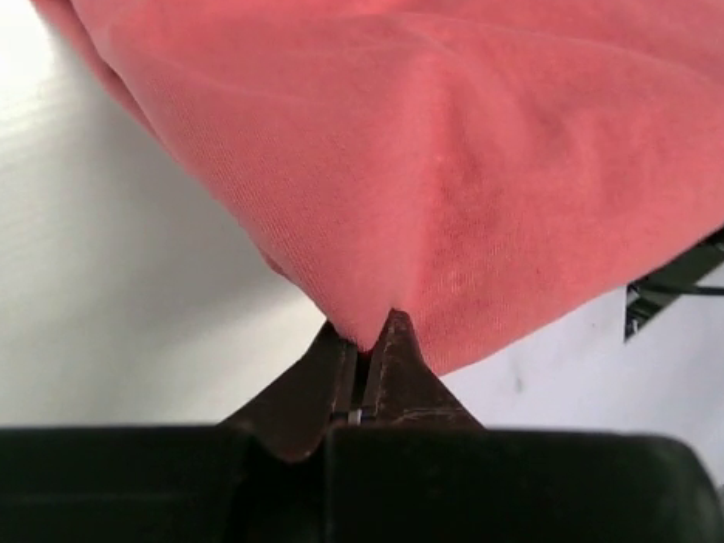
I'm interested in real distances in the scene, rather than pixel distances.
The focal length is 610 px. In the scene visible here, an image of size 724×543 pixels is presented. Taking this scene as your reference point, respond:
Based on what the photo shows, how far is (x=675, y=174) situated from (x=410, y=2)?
124 millimetres

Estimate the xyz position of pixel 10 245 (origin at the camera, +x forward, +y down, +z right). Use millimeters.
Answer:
(240, -10, -136)

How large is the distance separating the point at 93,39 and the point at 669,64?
20.0 cm

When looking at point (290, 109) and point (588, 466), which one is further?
point (290, 109)

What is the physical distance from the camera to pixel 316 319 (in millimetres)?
330

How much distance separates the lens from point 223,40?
204mm

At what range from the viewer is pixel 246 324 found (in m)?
0.308

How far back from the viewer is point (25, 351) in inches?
10.13

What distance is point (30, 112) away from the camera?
0.748 ft

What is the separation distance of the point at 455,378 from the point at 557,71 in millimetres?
236

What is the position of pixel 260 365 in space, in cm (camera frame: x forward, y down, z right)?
(32.1, 4.9, -5.2)

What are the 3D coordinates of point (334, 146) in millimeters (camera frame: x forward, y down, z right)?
(166, -34, -7)

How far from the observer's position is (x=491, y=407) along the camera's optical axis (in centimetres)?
43.3

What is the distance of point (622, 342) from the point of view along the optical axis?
505 mm

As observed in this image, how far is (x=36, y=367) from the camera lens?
0.262 meters

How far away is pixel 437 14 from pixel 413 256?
120 mm

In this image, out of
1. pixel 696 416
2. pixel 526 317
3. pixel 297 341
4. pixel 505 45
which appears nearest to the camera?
pixel 526 317

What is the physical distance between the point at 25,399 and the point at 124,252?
0.075 metres

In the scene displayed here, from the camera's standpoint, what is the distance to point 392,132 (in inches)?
6.86

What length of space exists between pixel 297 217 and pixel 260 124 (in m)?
0.036

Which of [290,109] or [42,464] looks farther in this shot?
[290,109]

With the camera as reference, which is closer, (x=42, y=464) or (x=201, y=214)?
(x=42, y=464)

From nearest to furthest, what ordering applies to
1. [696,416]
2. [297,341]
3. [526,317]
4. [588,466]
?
[588,466]
[526,317]
[297,341]
[696,416]
